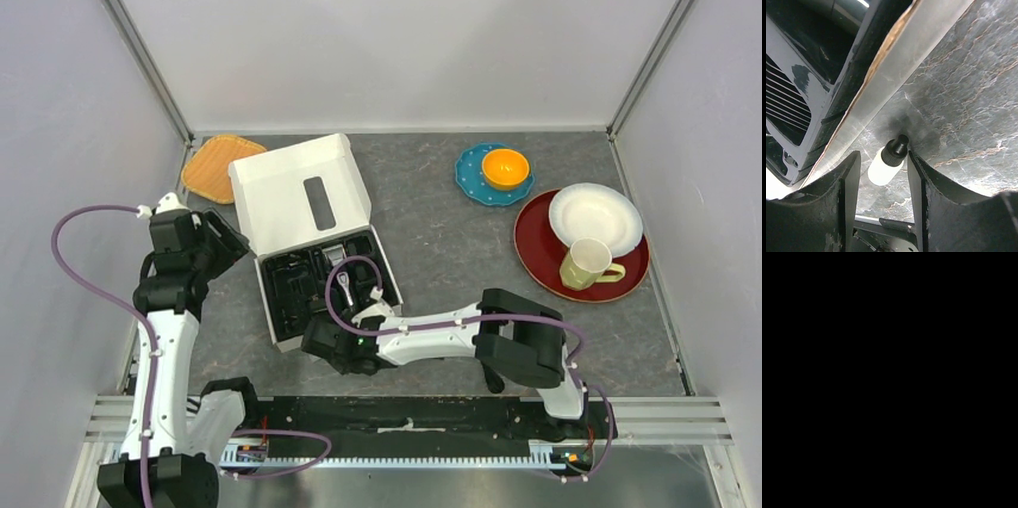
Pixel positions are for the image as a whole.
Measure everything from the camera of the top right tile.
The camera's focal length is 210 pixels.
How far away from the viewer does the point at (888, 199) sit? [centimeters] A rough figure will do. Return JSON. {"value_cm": 21}
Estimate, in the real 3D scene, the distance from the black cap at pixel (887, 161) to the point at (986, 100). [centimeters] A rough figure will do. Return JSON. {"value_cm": 7}
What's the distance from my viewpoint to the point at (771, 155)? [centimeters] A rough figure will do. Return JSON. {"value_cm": 17}
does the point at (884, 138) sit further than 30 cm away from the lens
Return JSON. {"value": false}
